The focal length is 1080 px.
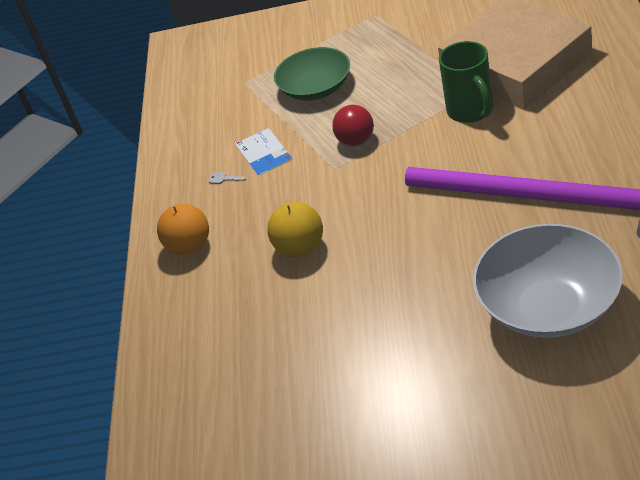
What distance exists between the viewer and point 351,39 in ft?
5.461

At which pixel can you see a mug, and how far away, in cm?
(467,83), 142.1 cm

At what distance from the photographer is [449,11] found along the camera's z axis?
166.6 cm

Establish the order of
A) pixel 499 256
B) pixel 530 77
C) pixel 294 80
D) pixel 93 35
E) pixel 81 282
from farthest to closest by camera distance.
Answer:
1. pixel 93 35
2. pixel 81 282
3. pixel 294 80
4. pixel 530 77
5. pixel 499 256

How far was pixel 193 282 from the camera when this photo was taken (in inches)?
53.32

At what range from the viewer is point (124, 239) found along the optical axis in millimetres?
2653

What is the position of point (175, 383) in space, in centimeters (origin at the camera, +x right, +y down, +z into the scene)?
(-16.7, 16.6, 124.2)

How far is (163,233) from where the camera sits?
53.48 inches

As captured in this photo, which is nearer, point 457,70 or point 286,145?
point 457,70

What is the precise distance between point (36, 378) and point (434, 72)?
1266mm

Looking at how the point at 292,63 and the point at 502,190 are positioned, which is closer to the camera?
the point at 502,190

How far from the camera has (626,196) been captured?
1277 mm

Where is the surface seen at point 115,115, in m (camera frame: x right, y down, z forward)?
(-0.577, -0.351, 3.037)

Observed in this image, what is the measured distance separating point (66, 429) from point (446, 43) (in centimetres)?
122.7

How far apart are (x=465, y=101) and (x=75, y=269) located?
4.701 feet

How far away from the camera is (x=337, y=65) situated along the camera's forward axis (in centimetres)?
159.8

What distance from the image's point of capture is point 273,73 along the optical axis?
5.386ft

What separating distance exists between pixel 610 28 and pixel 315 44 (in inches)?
17.46
